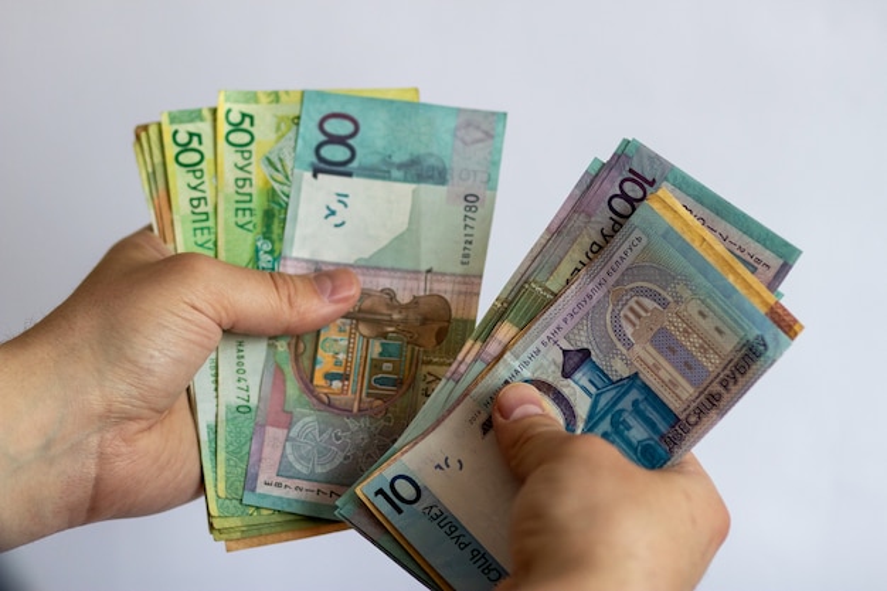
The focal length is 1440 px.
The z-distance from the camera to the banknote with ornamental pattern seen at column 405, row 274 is fifty-one centimetres.
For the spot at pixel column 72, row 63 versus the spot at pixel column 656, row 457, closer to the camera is the spot at pixel column 656, row 457.
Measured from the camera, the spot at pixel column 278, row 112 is fifty-one centimetres away.
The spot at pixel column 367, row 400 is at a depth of fifty-one centimetres.
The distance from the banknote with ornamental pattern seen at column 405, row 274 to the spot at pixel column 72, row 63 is twenty-two centimetres.
